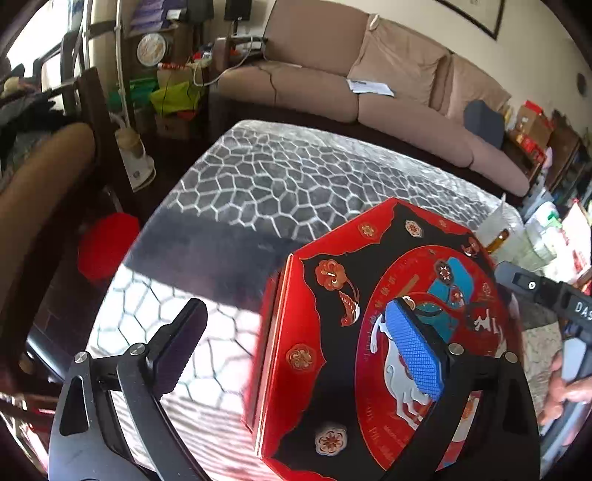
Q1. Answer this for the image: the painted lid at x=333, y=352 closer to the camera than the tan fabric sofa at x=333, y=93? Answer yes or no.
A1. Yes

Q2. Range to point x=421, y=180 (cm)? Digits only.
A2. 41.7

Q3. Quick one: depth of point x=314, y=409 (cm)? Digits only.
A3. 8.7

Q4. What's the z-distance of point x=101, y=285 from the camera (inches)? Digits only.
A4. 19.0

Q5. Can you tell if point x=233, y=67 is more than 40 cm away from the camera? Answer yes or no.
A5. Yes

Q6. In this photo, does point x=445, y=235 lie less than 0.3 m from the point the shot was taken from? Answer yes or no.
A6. Yes

